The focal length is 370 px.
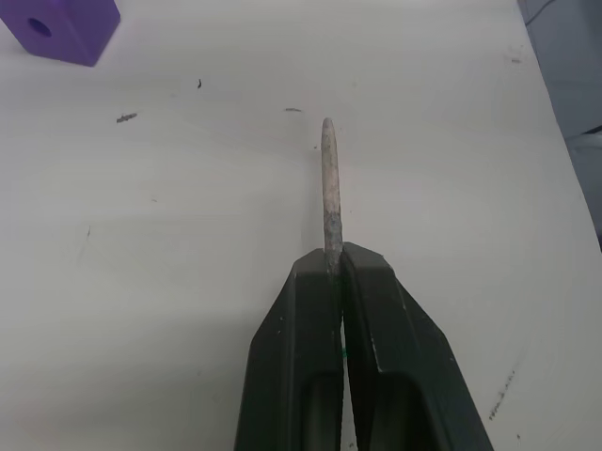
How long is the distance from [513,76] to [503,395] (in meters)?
0.128

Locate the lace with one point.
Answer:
(329, 184)

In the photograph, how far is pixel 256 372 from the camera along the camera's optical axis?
0.203 ft

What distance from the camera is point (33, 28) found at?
0.142m

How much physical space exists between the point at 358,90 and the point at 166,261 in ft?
0.323

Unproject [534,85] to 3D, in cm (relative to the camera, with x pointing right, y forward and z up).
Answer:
(9.9, 15.4, 5.9)

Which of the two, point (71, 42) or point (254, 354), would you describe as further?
point (71, 42)

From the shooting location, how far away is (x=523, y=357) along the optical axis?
0.108m

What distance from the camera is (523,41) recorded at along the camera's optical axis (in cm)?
16.4

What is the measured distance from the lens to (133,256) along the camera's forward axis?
118mm

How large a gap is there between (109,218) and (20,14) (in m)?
0.087

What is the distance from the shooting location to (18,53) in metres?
0.156

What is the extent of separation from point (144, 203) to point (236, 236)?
3.5cm

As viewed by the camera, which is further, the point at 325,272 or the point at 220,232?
the point at 220,232

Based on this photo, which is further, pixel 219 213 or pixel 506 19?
pixel 506 19

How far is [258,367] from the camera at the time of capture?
0.062m

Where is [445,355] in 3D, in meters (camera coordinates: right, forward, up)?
(0.025, 0.062, -0.022)

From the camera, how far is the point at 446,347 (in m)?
0.063
